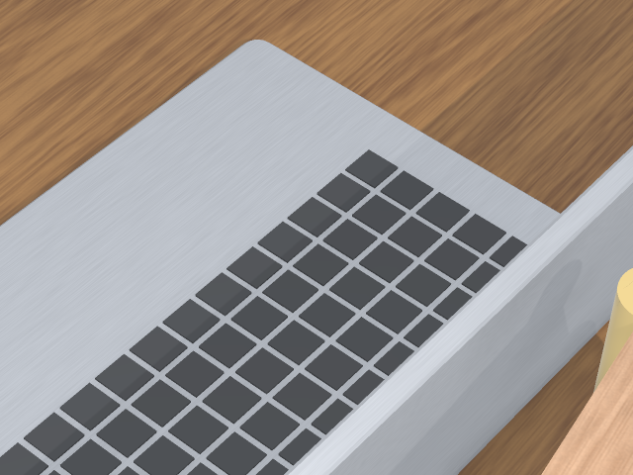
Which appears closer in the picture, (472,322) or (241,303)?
(472,322)

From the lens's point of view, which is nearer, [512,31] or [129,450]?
[129,450]

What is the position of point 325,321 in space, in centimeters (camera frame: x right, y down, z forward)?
(0.4, 3.3, 77.6)

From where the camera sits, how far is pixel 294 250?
31.56 inches

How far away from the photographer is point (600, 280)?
68.3 cm

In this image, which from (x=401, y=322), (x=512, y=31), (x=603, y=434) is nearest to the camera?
(x=603, y=434)

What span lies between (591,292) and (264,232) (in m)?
0.172

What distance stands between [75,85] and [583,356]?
0.263 metres

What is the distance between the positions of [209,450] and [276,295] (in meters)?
0.081

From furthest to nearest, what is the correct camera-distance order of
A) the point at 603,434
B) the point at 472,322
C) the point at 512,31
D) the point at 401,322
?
the point at 512,31 > the point at 401,322 > the point at 472,322 > the point at 603,434

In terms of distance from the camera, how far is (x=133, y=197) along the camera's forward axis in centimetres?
82.0

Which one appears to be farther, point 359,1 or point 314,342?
point 359,1

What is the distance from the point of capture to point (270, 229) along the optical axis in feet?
2.660

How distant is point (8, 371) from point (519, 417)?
0.198 m

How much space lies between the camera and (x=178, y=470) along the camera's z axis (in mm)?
724

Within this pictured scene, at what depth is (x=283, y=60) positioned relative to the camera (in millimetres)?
882

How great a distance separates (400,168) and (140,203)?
0.112 m

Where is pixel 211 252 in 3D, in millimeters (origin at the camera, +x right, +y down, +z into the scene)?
(-43, 6, 800)

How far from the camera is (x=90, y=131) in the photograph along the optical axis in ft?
2.833

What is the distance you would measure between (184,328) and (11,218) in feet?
0.309

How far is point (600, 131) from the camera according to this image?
2.875ft

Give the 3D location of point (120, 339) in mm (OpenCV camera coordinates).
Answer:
(-77, 40, 767)

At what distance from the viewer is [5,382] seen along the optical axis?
750mm
